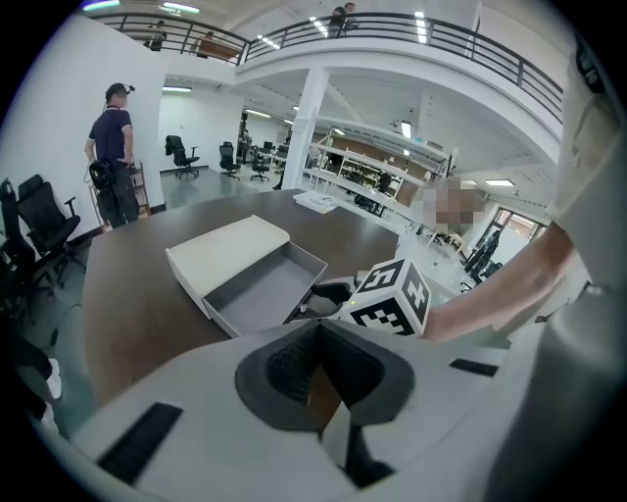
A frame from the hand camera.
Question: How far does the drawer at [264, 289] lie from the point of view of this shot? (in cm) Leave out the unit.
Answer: 30.6

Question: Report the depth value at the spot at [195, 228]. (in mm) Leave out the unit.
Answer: 408

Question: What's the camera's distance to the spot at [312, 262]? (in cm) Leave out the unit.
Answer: 36.5

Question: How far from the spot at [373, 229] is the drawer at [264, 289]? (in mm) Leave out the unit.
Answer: 697

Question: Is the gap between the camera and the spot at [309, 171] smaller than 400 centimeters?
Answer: yes

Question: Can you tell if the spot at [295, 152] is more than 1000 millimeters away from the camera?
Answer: yes

